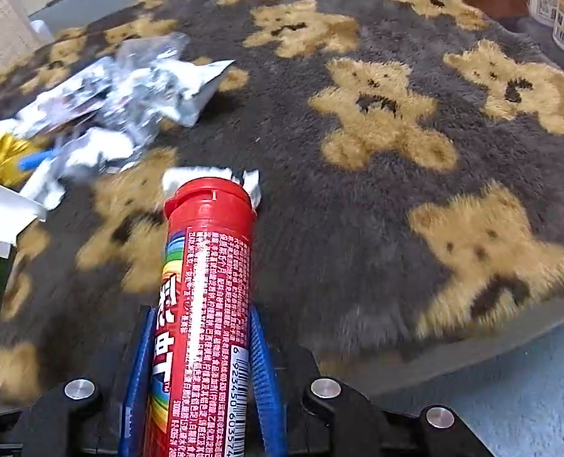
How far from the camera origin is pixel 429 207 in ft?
0.703

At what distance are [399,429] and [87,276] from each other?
0.220m

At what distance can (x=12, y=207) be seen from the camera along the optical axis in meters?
0.147

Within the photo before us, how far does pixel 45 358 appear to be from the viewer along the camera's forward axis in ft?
0.656

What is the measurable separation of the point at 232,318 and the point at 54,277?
0.194 metres

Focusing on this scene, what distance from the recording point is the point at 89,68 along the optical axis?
0.316 meters

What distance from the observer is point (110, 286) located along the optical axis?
223mm

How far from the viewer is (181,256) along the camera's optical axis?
10.9 centimetres

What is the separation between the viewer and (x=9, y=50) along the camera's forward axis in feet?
2.783

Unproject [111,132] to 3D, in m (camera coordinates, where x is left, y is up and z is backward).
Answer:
(0.139, 0.081, -0.291)

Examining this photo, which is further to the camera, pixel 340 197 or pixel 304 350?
pixel 340 197

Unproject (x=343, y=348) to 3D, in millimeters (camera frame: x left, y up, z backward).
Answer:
(-33, -60, -188)

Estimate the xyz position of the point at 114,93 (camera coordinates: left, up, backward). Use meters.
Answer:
(0.144, 0.122, -0.303)

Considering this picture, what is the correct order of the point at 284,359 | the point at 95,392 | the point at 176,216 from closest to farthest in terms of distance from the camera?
1. the point at 95,392
2. the point at 284,359
3. the point at 176,216

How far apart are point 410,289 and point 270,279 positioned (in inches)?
2.96

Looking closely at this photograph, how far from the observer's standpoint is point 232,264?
11.0 centimetres

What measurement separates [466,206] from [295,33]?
9.42 inches

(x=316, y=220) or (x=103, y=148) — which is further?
(x=103, y=148)

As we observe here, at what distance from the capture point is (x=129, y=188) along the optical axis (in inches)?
10.48

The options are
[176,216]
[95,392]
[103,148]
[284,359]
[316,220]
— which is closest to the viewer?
[95,392]

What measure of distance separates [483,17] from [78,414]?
0.440m

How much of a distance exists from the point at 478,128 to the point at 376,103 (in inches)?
3.05

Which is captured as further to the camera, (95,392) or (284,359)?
(284,359)
